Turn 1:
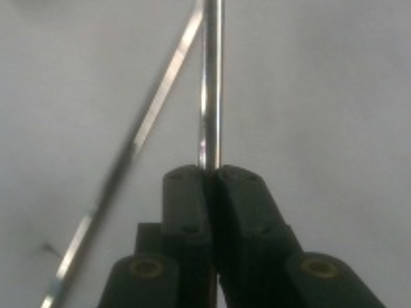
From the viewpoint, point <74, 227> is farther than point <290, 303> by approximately 9cm.
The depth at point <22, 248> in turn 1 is 15cm.
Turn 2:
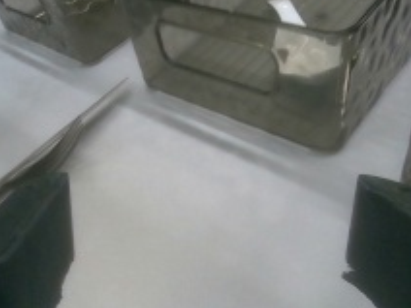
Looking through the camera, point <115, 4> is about 34cm away.
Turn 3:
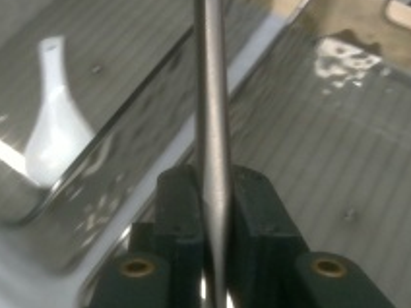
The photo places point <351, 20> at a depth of 30cm.
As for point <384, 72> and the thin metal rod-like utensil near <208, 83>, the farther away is point <384, 72>.
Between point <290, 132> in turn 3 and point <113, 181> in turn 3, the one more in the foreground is point <113, 181> in turn 3.
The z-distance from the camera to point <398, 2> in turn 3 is 28cm.
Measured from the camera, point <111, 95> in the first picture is 16cm away.
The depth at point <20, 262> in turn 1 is 15cm.
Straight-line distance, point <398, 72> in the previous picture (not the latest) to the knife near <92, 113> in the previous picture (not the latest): 21cm.
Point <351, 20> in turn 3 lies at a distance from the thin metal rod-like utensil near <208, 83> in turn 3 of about 25cm.
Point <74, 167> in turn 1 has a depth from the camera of 15cm.
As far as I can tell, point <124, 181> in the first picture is 16cm from the camera.
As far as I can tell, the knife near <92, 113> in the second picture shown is 30cm from the camera.
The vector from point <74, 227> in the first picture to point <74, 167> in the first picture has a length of 2cm.
